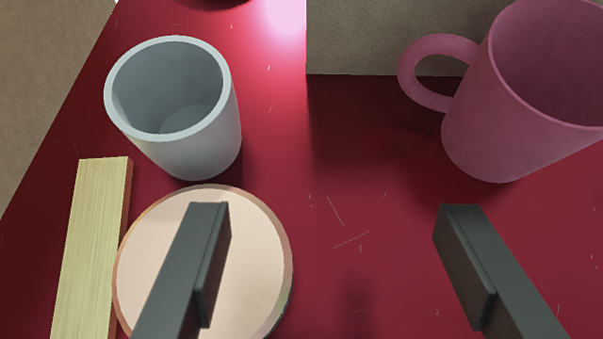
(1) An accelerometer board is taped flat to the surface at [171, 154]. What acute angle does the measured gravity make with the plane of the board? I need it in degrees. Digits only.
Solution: 1
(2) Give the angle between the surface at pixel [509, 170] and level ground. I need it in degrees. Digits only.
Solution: 85
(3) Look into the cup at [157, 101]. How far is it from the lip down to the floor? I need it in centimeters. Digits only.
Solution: 5.6
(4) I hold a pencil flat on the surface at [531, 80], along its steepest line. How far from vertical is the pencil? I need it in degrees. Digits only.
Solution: 5
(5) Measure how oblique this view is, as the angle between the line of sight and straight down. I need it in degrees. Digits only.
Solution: 22
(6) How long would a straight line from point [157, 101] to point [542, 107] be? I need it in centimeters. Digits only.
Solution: 23.3
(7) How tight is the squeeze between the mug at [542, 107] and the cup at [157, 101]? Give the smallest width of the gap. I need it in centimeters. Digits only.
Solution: 9.0
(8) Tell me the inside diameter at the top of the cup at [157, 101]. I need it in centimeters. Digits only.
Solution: 5.4
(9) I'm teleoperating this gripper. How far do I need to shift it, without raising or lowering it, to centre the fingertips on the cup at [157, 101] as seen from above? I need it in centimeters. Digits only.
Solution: 10.8
